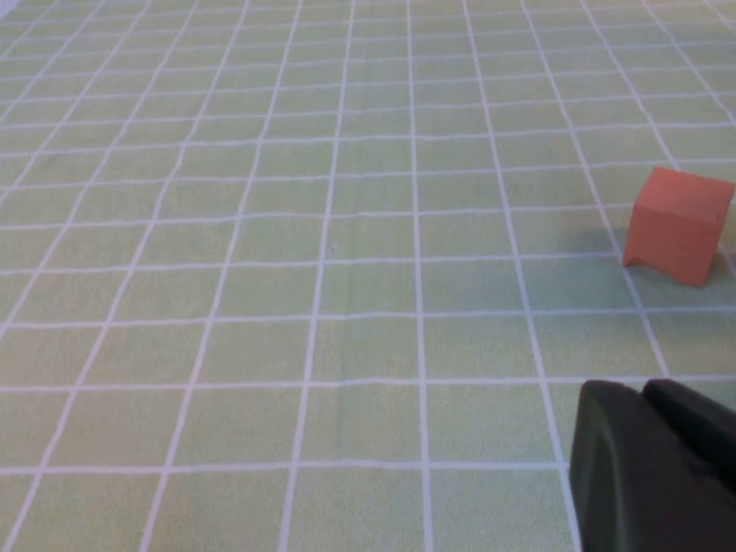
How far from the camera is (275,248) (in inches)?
14.61

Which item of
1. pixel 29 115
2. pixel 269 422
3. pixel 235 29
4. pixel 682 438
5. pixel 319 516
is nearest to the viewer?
pixel 682 438

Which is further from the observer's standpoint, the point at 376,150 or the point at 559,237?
the point at 376,150

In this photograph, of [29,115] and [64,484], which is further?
[29,115]

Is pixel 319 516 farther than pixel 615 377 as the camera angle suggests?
No

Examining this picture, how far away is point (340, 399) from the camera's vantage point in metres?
0.29

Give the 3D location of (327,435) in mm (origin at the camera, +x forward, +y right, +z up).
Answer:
(278, -14, -60)

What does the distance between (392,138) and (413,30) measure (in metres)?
0.18

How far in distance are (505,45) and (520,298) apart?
29.2 centimetres

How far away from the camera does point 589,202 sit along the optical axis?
37.9cm

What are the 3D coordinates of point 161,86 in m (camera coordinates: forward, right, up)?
(0.540, -0.156, 0.154)

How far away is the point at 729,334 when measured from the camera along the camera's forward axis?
0.30 m

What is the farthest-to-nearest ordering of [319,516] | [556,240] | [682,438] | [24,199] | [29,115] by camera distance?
[29,115]
[24,199]
[556,240]
[319,516]
[682,438]

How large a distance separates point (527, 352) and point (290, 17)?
44.7 centimetres

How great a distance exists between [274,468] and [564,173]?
24.3cm

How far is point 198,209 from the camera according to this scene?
40.6cm

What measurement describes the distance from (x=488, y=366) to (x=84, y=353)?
0.18 metres

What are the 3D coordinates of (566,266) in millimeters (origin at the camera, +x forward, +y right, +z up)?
(341, 99, 10)

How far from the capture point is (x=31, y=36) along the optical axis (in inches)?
25.60

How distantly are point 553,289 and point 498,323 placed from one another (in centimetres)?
3.6

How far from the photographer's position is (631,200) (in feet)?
1.24

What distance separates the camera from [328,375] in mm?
301

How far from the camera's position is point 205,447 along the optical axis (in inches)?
10.93
